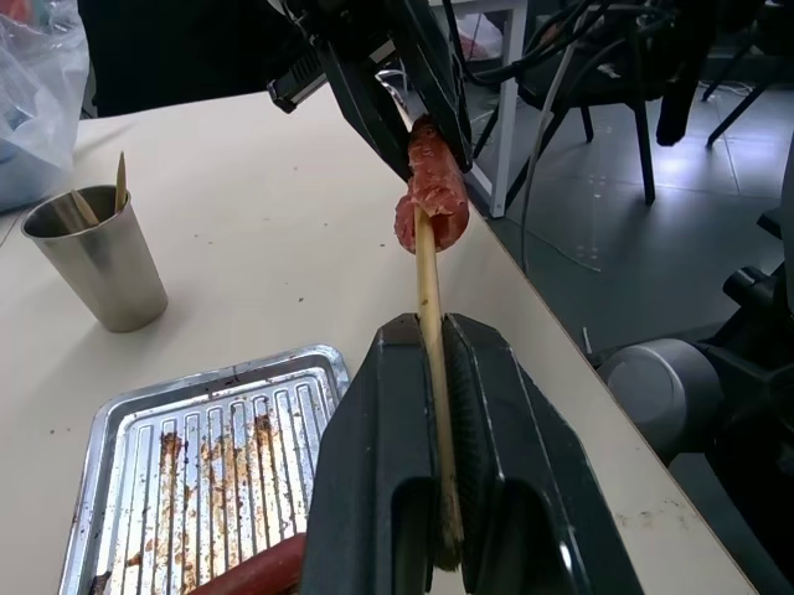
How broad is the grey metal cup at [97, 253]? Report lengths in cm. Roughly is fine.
It's about 6 centimetres across.
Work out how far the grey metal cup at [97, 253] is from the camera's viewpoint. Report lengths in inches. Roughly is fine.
It's roughly 12 inches from the lens.
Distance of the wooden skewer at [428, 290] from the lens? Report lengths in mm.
Somewhere near 103 millimetres.
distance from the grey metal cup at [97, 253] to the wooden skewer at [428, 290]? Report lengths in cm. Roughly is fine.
approx 27 centimetres
